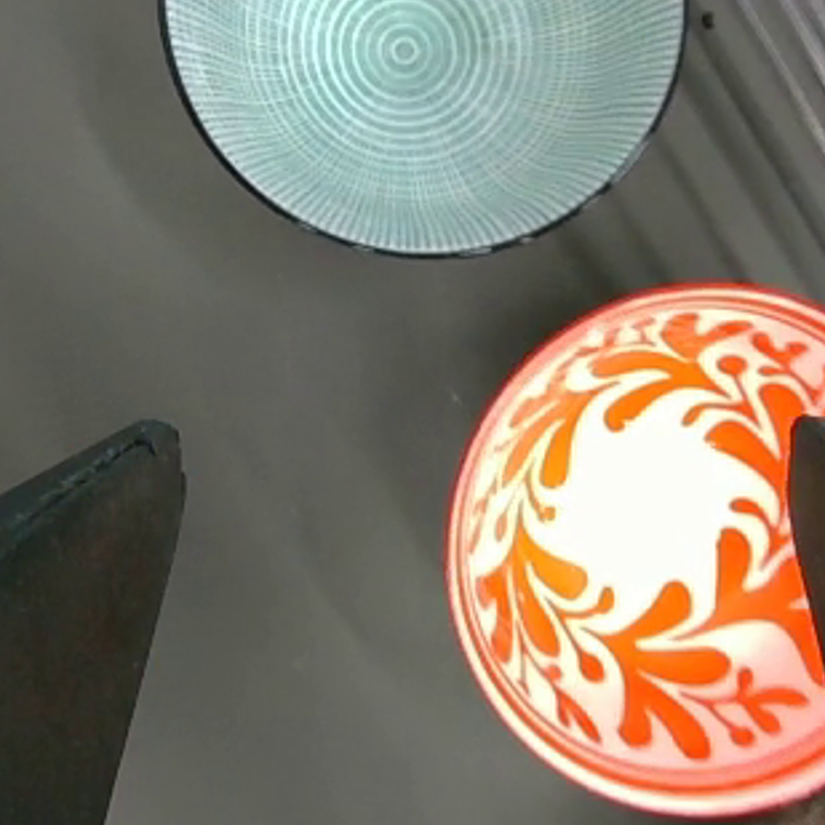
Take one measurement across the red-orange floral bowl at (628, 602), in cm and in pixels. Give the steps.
Actual size ≈ 11.4 cm
Edge pixels: (588, 786), (777, 295)
Size in pixels = √((777 − 588)² + (786 − 295)²) = 526 px
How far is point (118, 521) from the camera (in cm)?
12.4
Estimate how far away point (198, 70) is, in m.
0.223
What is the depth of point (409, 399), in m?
0.279
